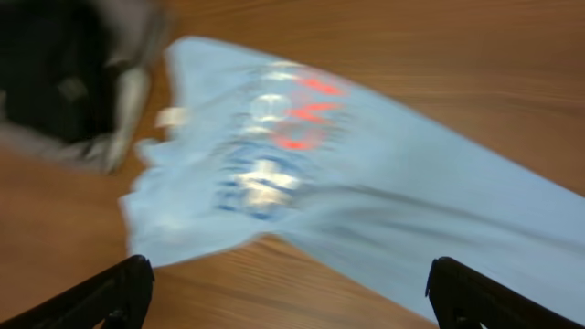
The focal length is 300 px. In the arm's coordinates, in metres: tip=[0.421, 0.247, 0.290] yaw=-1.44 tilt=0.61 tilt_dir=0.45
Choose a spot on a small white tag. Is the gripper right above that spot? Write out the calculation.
Small white tag: at (171, 118)
Where the gripper would land: (340, 223)
Gap right in the image ≈ -0.257 m
Gap up in the image ≈ 0.157 m
Image right, in the arm's axes = (cos(yaw), sin(yaw)) = (cos(-1.44), sin(-1.44)) = (0.130, -0.991)
Image up, in the arm's axes = (-sin(yaw), cos(yaw)) = (0.991, 0.130)
Move = gap right × image right + gap up × image up = -0.257 × (0.130, -0.991) + 0.157 × (0.991, 0.130) = (0.122, 0.275) m
New position = tip + move = (0.421, 0.247) + (0.122, 0.275) = (0.543, 0.522) m
Distance to move = √(0.122² + 0.275²) = 0.301 m
Lined up (within 0.02 m)? 0.301 ≥ 0.02, so no
